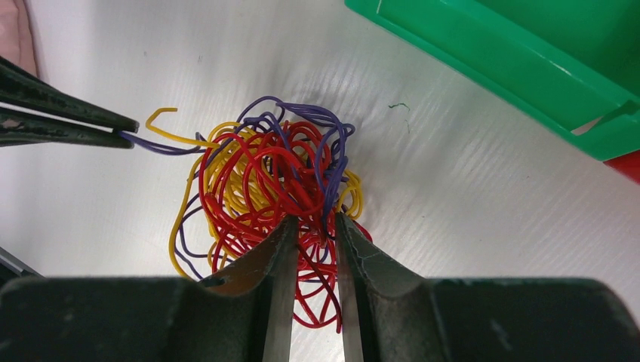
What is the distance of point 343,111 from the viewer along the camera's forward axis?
0.595ft

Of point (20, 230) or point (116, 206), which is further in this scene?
point (20, 230)

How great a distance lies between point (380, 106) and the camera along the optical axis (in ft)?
0.571

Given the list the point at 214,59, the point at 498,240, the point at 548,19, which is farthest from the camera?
the point at 214,59

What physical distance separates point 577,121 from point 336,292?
5.68 inches

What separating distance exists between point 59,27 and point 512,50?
11.22 inches

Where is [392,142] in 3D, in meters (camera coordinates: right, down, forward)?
(0.040, -0.022, 0.178)

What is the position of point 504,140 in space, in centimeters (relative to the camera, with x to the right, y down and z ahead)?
(9.2, -2.0, 15.9)

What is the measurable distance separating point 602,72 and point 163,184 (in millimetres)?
263

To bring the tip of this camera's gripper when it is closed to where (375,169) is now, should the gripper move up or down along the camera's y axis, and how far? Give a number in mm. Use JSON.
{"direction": "up", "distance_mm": 24}

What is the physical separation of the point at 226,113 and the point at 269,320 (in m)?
0.167

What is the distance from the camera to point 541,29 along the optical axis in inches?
5.50

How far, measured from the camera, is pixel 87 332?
0.031m

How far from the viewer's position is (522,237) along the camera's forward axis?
0.170 meters

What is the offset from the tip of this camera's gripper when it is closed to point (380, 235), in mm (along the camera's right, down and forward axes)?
(39, 16, 47)

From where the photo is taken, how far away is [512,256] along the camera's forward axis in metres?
0.175

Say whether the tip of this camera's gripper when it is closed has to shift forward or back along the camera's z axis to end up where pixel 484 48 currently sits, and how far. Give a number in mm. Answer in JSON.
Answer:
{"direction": "back", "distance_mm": 34}

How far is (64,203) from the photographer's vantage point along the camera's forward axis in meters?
0.289

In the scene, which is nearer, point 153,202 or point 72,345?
point 72,345

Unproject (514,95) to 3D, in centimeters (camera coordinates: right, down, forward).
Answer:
(7.5, -3.3, 12.3)

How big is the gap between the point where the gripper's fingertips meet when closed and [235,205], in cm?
4.3

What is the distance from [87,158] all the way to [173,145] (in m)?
0.093

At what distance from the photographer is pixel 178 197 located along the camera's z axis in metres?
0.241

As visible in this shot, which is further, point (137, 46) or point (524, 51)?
point (137, 46)

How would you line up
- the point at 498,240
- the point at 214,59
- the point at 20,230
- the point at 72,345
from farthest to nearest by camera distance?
the point at 20,230
the point at 214,59
the point at 498,240
the point at 72,345

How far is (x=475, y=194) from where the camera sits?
172mm

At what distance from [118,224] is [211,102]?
148mm
